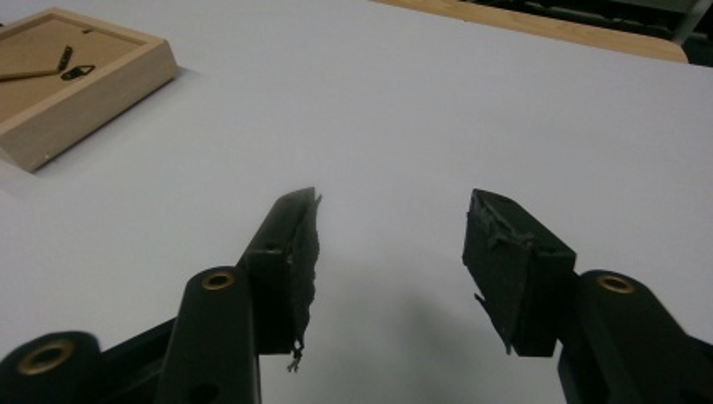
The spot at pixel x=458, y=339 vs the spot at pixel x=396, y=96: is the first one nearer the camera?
Yes.
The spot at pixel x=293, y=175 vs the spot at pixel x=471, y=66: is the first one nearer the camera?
Yes.
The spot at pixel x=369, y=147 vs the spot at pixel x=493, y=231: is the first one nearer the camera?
No.
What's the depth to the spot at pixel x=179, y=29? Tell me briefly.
32.1 centimeters, roughly.
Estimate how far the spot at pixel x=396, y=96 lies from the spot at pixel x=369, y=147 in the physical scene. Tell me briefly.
About 5.7 centimeters apart.
